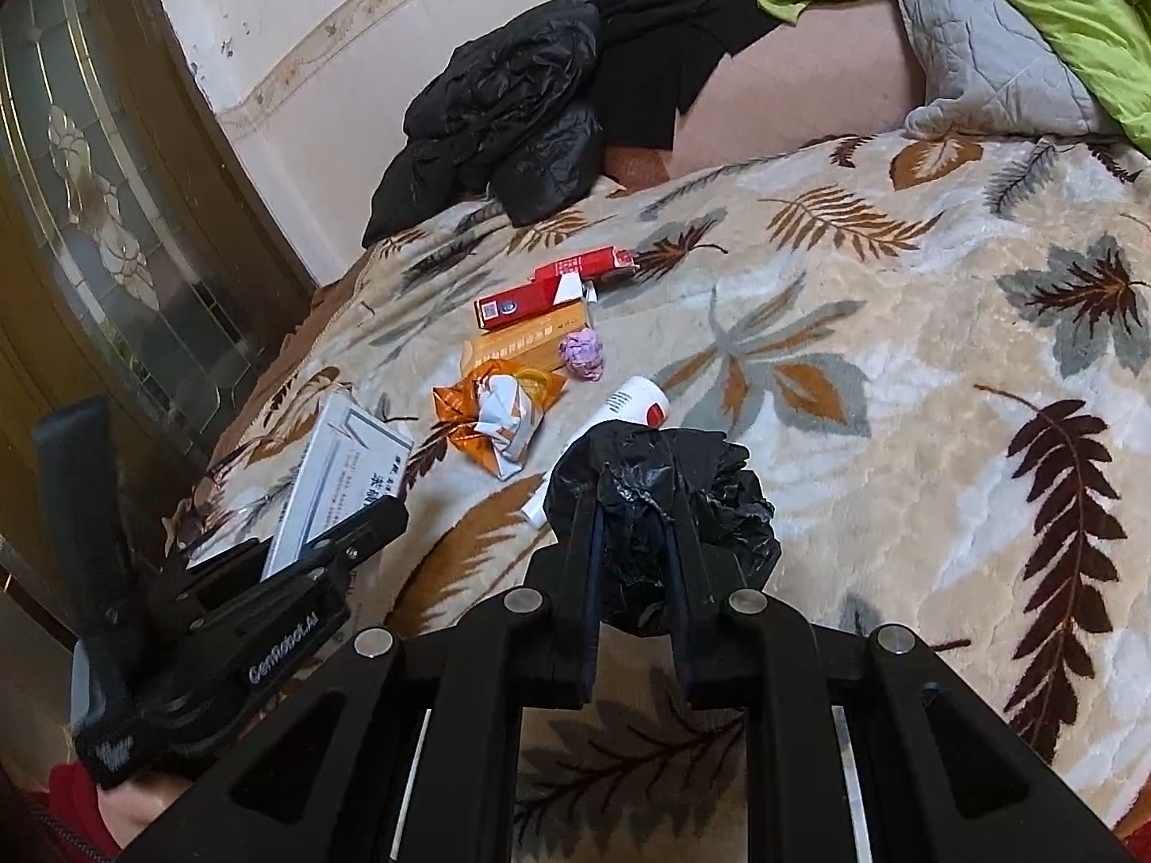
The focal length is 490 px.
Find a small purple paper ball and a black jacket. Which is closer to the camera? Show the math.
Small purple paper ball: at (584, 352), depth ≈ 31.5 cm
Black jacket: at (508, 126), depth ≈ 59.0 cm
Comparison: 31.5 < 59.0
Closer: small purple paper ball
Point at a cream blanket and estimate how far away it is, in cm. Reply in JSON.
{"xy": [913, 340], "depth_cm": 24.4}
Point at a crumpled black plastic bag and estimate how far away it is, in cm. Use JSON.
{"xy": [659, 499], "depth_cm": 11.6}
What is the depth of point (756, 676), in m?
0.062
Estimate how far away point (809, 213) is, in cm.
38.7
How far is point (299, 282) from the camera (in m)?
1.030
